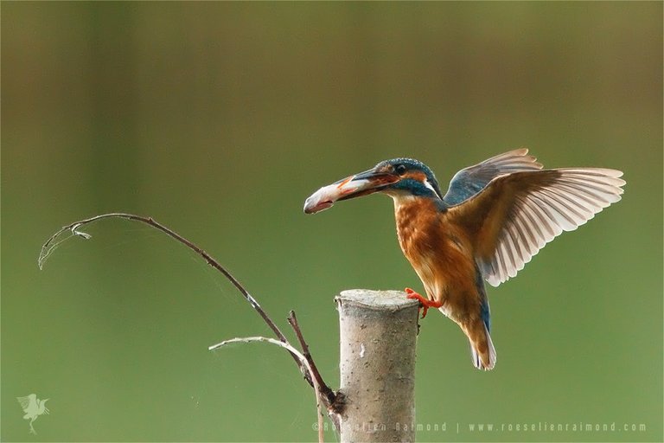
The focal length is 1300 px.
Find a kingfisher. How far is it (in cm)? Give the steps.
Pixel: (475, 226)
Edges: (307, 213), (618, 200)
Size in pixels = sqrt((618 - 307)**2 + (213 - 200)**2) = 311 px
Actual size ~ 17.9 cm
Depth = focal length * actual size / size in pixels = 1300 * 17.9 / 311 = 74.8 cm
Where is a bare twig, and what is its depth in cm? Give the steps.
Pixel: (211, 261)
Edges: (81, 220), (333, 394)
Size in pixels = sqrt((333 - 81)**2 + (394 - 220)**2) = 306 px
Actual size ~ 15.8 cm
Depth = focal length * actual size / size in pixels = 1300 * 15.8 / 306 = 67.1 cm
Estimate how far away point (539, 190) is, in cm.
74.4
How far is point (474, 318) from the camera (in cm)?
76.5
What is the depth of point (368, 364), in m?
0.67
